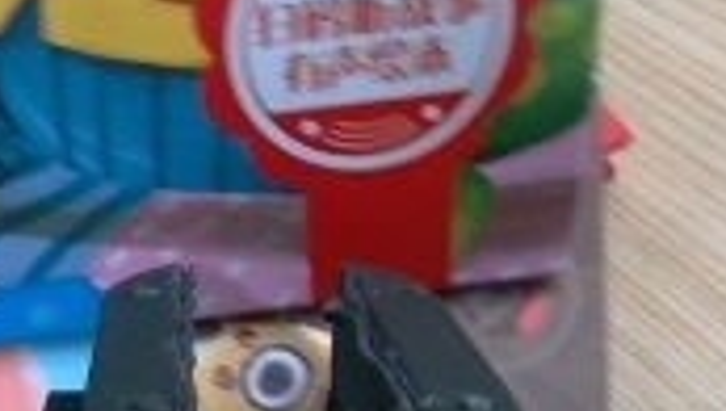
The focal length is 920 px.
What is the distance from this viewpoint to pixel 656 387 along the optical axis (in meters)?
0.142

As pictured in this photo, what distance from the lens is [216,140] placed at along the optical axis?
10.8cm

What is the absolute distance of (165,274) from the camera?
0.103 m

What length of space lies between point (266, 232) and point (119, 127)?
23 mm

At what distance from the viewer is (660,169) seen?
16.5 centimetres

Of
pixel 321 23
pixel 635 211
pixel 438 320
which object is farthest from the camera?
pixel 635 211

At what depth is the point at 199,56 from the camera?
10.3cm

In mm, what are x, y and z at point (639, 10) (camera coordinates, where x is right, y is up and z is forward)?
(50, 36, 186)

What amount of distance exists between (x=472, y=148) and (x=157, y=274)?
0.041 metres

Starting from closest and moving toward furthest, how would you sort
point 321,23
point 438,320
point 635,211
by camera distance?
1. point 438,320
2. point 321,23
3. point 635,211

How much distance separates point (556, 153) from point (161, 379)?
6.4 cm

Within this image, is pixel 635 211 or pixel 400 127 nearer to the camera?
pixel 400 127

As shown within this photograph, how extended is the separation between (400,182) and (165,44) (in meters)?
0.033

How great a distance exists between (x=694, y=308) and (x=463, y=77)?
63 mm

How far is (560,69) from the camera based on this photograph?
0.374ft

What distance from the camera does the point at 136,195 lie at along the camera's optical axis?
0.110 metres

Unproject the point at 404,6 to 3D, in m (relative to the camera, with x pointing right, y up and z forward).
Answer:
(0.004, 0.022, 0.106)

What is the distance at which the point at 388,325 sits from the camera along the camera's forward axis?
8.3 cm

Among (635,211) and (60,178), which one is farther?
(635,211)

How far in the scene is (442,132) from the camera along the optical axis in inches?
4.49

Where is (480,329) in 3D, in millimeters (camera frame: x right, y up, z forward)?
(14, -16, 121)

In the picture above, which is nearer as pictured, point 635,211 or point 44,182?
point 44,182
